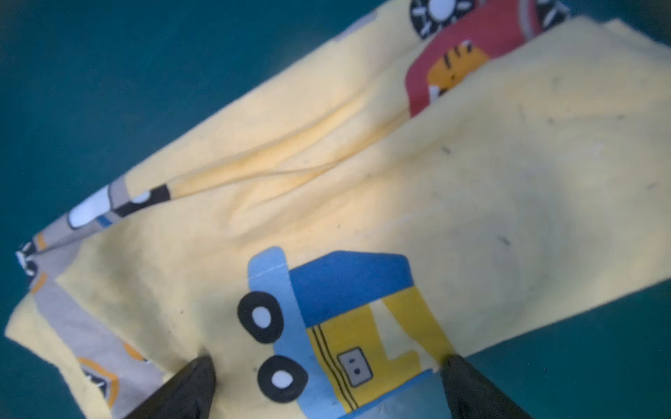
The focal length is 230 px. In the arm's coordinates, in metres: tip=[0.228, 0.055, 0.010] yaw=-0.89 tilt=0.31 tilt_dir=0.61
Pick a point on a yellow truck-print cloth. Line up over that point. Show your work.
Yellow truck-print cloth: pixel (511, 191)
Where the gripper would land: (332, 347)
Error right in the image: about 0.062 m
Error up in the image: about 0.059 m
Image right, in the arm's axes = (cos(yaw), sin(yaw)) = (cos(-0.89), sin(-0.89)) = (0.629, -0.777)
Image up, in the arm's axes = (-sin(yaw), cos(yaw)) = (0.777, 0.629)
Move = error right * image right + error up * image up = 0.062 * (0.629, -0.777) + 0.059 * (0.777, 0.629) = (0.085, -0.011) m
Target = tip + move = (0.228, 0.055) + (0.085, -0.011) = (0.313, 0.044) m
Length of the move = sqrt(0.085^2 + (-0.011)^2) = 0.086 m
Lined up already (within 0.02 m)? 0.086 >= 0.02, so no
